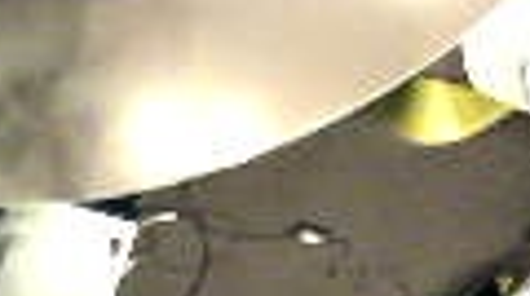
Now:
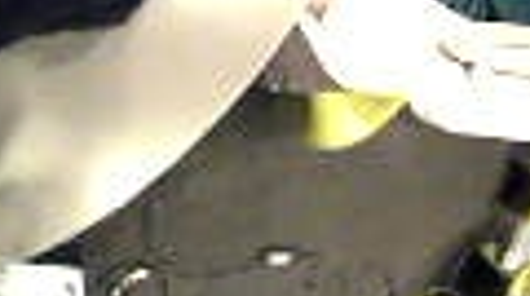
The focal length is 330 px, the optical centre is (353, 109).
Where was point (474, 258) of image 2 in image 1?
[490, 287]
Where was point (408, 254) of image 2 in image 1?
[430, 265]
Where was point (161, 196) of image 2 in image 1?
hidden
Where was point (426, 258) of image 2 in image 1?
[445, 274]
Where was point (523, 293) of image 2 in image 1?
out of view
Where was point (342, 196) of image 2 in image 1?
[390, 191]
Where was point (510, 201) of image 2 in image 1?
out of view
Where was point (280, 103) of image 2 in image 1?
hidden
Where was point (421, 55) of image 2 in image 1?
out of view
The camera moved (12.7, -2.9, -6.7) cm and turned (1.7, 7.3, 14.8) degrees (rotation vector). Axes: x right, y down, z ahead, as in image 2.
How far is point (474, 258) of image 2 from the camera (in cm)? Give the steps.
In image 1: (490, 287)
Lens distortion: too large to triangulate
Estimated depth ≈ 269.4 cm
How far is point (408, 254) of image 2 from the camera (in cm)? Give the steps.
In image 1: (430, 265)
Lens distortion: too large to triangulate
Estimated depth ≈ 198.0 cm
